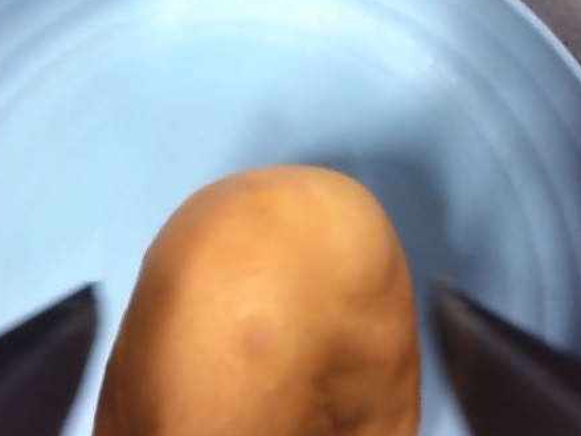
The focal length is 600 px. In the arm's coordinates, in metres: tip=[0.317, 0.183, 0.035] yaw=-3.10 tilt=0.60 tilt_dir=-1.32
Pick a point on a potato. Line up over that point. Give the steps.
Potato: pixel (264, 330)
Going straight down, the gripper lands at: (266, 297)
Offset right in the picture ≈ 0.005 m
Offset up in the picture ≈ -0.006 m
Picture right, in the arm's axes = (cos(yaw), sin(yaw)) = (cos(-3.10), sin(-3.10)) = (-0.999, -0.042)
Picture up, in the arm's axes = (-sin(yaw), cos(yaw)) = (0.042, -0.999)
Move = offset right × picture right + offset up × picture up = 0.005 × (-0.999, -0.042) + (-0.006) × (0.042, -0.999) = (-0.005, 0.006) m
New position = tip + move = (0.317, 0.183) + (-0.005, 0.006) = (0.312, 0.189) m
Distance to move = √((-0.005)² + 0.006²) = 0.008 m
Lined up to begin with (within 0.02 m)? 0.008 < 0.02, so yes
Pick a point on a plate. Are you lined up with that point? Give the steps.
Plate: pixel (99, 65)
Going straight down, the gripper lands at: (266, 297)
Offset right in the picture ≈ -0.050 m
Offset up in the picture ≈ 0.064 m
Picture right, in the arm's axes = (cos(yaw), sin(yaw)) = (cos(-3.10), sin(-3.10)) = (-0.999, -0.042)
Picture up, in the arm's axes = (-sin(yaw), cos(yaw)) = (0.042, -0.999)
Move = offset right × picture right + offset up × picture up = -0.050 × (-0.999, -0.042) + 0.064 × (0.042, -0.999) = (0.053, -0.062) m
New position = tip + move = (0.317, 0.183) + (0.053, -0.062) = (0.370, 0.121) m
Distance to move = √(0.053² + (-0.062)²) = 0.082 m
Lined up (within 0.02 m)? 0.082 ≥ 0.02, so no
